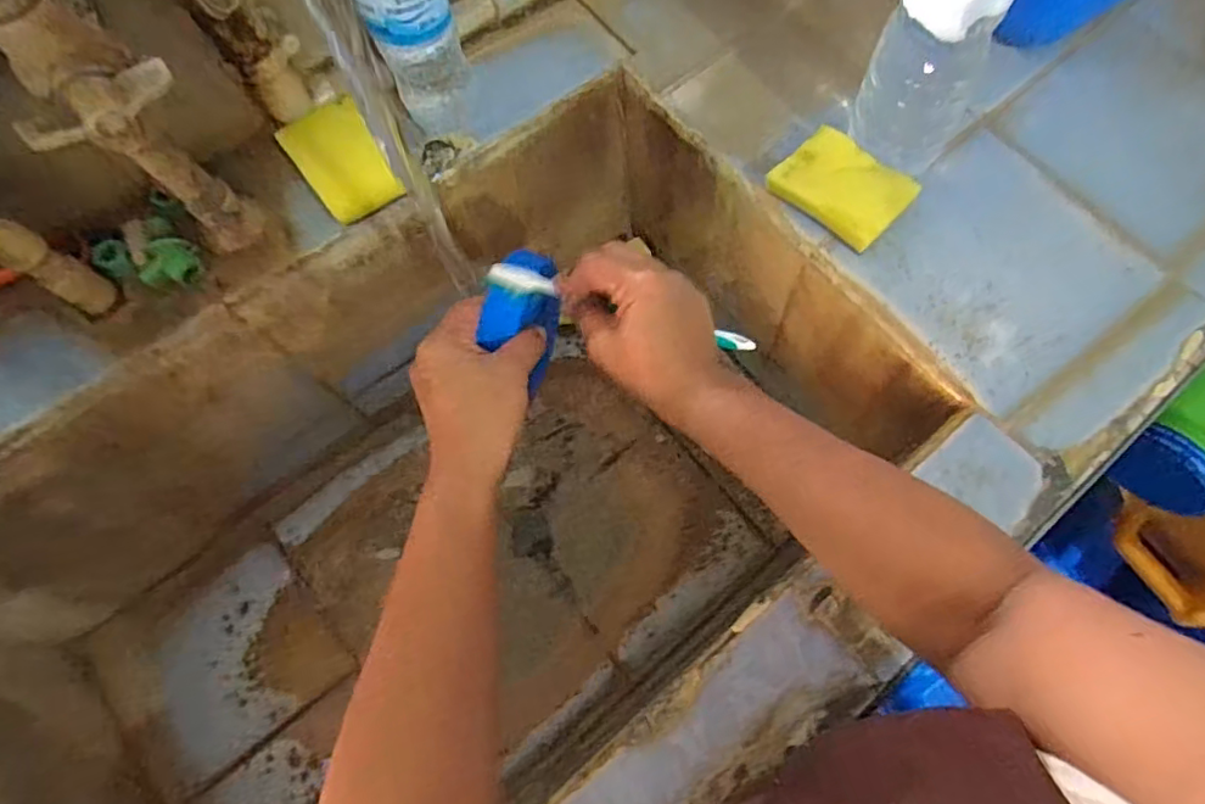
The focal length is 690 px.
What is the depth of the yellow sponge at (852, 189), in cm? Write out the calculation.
Opposite edges: (794, 151), (894, 222)
Real size ~ 9.9 cm
Apparent size = sqrt((894 - 794)**2 + (222 - 151)**2) = 123 px
Depth = focal length * real size / apparent size = 690 * 9.9 / 123 = 55.5 cm
